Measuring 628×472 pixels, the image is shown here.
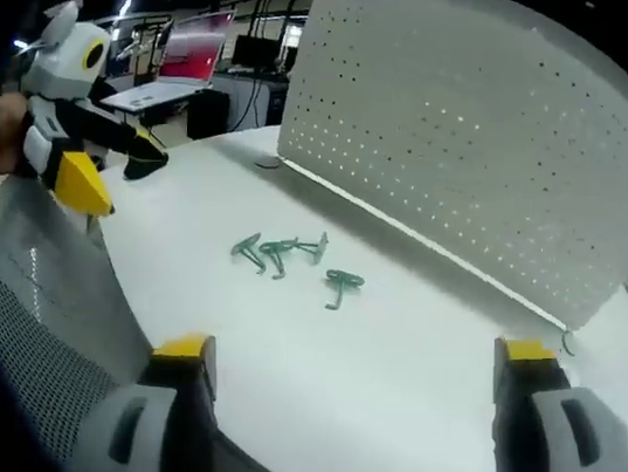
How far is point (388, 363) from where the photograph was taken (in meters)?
0.210

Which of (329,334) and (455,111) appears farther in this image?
(455,111)

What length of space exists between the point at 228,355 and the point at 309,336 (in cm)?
7.9

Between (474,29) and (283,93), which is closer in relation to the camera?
(474,29)

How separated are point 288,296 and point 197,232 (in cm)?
15.2

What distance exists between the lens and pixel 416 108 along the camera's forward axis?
0.295 m

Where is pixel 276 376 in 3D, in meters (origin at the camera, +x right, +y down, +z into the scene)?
(-0.036, 0.120, 0.187)

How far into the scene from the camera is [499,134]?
23.4 centimetres

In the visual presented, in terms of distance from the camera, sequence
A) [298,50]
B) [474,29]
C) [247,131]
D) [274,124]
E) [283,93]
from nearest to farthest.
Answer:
1. [474,29]
2. [298,50]
3. [247,131]
4. [283,93]
5. [274,124]

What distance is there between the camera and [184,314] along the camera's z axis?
21.2 cm

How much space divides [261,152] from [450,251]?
43.9cm

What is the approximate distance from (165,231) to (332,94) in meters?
0.336

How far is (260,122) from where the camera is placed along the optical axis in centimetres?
213.8

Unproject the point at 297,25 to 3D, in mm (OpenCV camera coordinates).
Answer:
(-472, -3714, 3225)

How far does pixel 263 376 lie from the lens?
184mm

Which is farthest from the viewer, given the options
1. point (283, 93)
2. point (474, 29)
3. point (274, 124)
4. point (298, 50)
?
point (274, 124)

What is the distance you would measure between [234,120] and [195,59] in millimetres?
1865

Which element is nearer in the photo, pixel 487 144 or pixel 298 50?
pixel 487 144

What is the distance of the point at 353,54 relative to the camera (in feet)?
1.029

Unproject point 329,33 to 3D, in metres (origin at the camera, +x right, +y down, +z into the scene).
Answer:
(0.011, -0.345, 0.319)

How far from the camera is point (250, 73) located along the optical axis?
2.219m

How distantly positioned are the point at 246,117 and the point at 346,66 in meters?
2.154

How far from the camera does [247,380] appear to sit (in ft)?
0.586
